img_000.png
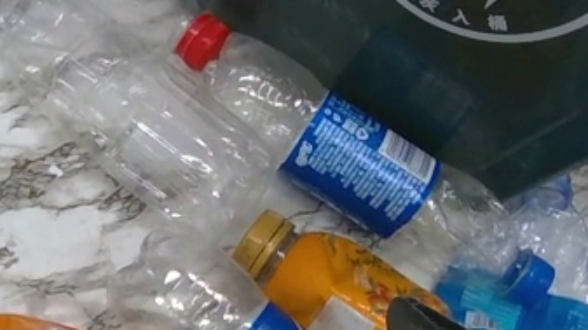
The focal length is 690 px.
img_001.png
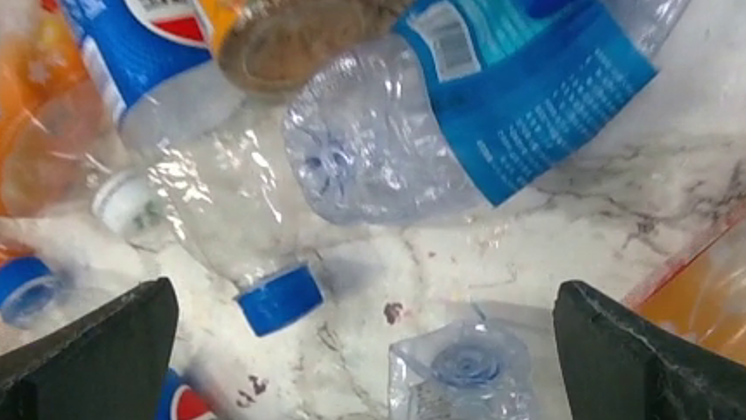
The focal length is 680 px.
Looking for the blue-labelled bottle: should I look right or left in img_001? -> right
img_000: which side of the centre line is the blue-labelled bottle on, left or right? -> left
